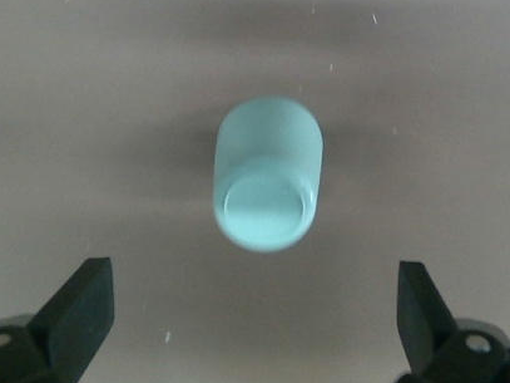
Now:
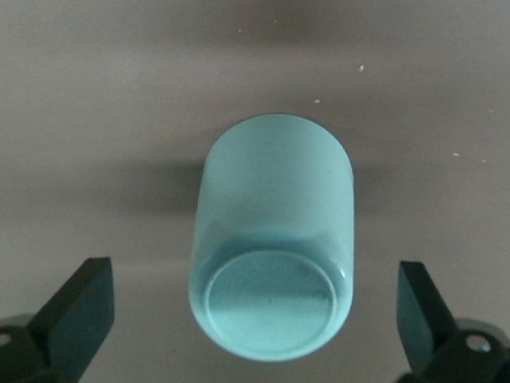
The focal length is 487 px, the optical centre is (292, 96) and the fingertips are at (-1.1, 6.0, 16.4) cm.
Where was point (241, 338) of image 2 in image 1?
[245, 230]
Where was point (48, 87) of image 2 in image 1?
[106, 71]
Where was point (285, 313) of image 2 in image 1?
[273, 214]
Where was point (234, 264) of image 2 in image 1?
[243, 183]
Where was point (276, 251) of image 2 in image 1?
[269, 174]
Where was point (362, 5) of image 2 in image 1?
[348, 21]
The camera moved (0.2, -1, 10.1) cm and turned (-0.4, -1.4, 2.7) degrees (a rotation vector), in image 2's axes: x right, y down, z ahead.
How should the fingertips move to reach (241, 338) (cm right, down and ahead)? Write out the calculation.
Same point in image 1: (245, 230)
Lens distortion: small
Without the rotation = (245, 230) rotated by (0.4, 1.4, -2.7) degrees = (263, 228)
Shift in y = 228 - 338 = -110 px
Pixels from centre = 228 - 96 = 132 px
Depth = (focal length · move down - pixels from centre · move ahead) / shift = (487 · (-1) - 132 · 10.1) / (-110) = (-487 - 1333.2) / (-110) = -1820.2 / (-110) = 16.5 cm
Right of the camera = (x - centre x) · depth / focal length = (241 - 292) · 16.5 / 487 = -1.7 cm
Down from the camera = (y - centre y) · depth / focal length = (338 - 96) · 16.5 / 487 = 8.2 cm
Offset = (right, down, depth) - fingertips = (-1.7, 8.2, 16.5) - (-1.1, 6.0, 16.4) = (-0.6, 2.2, 0.1) cm
Between the fingers? no
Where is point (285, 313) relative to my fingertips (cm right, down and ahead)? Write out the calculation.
Same point in image 1: (273, 214)
Lens distortion: small
Without the rotation = (273, 214) rotated by (0.4, 1.4, -2.7) degrees = (290, 211)
Shift in y = 211 - 313 = -102 px
Pixels from centre = 211 - 96 = 115 px
Depth = (focal length · move down - pixels from centre · move ahead) / shift = (487 · (-1) - 115 · 10.1) / (-102) = (-487 - 1161.5) / (-102) = -1648.5 / (-102) = 16.2 cm
Right of the camera = (x - centre x) · depth / focal length = (285 - 292) · 16.2 / 487 = -0.2 cm
Down from the camera = (y - centre y) · depth / focal length = (313 - 96) · 16.2 / 487 = 7.2 cm
Offset = (right, down, depth) - fingertips = (-0.2, 7.2, 16.2) - (-1.1, 6.0, 16.4) = (0.9, 1.2, -0.2) cm
Between the fingers? maybe
